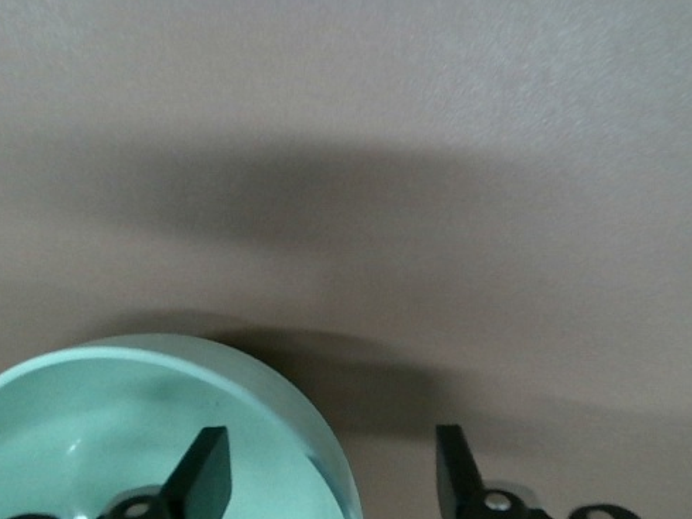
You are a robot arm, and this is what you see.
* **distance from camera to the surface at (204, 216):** 7.5 inches
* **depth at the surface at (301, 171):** 7.1 inches
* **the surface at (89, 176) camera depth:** 7.6 inches
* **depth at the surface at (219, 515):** 5.9 inches
